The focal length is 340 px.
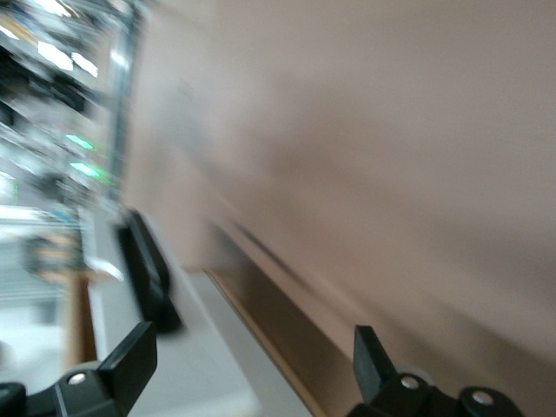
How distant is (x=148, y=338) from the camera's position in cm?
14.2

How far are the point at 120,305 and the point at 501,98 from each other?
31.1 centimetres

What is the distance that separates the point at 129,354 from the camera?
123 millimetres

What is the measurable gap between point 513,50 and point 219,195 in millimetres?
427

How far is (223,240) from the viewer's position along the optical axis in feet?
1.700

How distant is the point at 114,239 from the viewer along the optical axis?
1.153ft

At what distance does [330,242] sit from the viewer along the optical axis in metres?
0.321

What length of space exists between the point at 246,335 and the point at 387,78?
305 millimetres

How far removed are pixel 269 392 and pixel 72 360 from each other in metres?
0.183

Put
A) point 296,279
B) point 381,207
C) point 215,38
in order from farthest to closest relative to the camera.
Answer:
point 215,38 > point 296,279 > point 381,207

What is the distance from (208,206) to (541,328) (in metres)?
0.483

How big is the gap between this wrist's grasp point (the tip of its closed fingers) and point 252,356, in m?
0.215

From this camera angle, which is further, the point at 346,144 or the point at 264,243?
the point at 264,243

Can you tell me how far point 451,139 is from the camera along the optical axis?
0.226 m

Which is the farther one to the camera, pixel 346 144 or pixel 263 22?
pixel 263 22

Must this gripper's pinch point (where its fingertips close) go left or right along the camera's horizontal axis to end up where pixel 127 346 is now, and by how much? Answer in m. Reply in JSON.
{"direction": "left", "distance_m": 0.047}

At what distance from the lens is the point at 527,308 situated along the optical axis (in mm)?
185

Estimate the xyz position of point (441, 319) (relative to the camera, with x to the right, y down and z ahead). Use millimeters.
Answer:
(109, 74, 225)

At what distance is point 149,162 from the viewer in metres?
0.937

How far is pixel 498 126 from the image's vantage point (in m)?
0.202

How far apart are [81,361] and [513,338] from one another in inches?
13.44

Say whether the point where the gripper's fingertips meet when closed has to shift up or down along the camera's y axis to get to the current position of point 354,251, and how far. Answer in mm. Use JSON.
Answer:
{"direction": "up", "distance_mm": 23}

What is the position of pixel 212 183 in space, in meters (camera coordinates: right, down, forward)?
(-0.115, -0.044, 0.573)

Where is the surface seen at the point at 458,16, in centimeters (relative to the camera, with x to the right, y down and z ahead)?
(12.0, -13.1, 22.5)

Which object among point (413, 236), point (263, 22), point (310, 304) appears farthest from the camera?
point (263, 22)

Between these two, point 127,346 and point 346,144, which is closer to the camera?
point 127,346

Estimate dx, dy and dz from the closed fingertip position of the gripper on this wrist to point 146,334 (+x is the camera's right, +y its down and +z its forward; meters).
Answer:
(-0.045, -0.008, -0.024)
